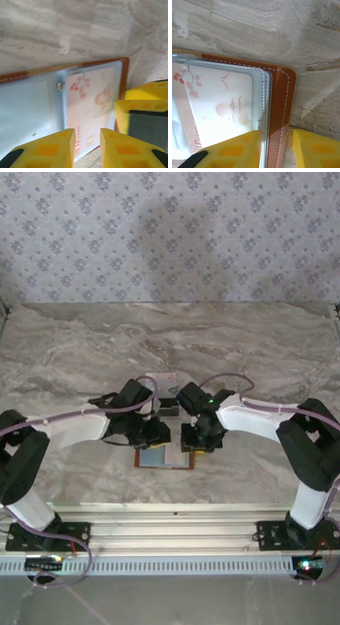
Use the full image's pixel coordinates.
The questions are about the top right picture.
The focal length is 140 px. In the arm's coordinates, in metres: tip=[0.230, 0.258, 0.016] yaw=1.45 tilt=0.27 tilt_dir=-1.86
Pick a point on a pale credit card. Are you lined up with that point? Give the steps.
Pale credit card: at (216, 101)
Where the gripper would land: (277, 135)
Error right in the picture ~ -0.038 m
Error up in the picture ~ 0.026 m
Picture right, in the arm's axes = (cos(yaw), sin(yaw)) = (cos(1.45), sin(1.45)) = (0.121, 0.993)
Picture up, in the arm's axes = (-sin(yaw), cos(yaw)) = (-0.993, 0.121)
Move = error right * picture right + error up * picture up = -0.038 * (0.121, 0.993) + 0.026 * (-0.993, 0.121) = (-0.030, -0.035) m
New position = tip + move = (0.230, 0.258) + (-0.030, -0.035) = (0.200, 0.223) m
Length of the move = sqrt((-0.030)**2 + (-0.035)**2) = 0.046 m
Lined up (within 0.02 m)? 0.046 >= 0.02, so no
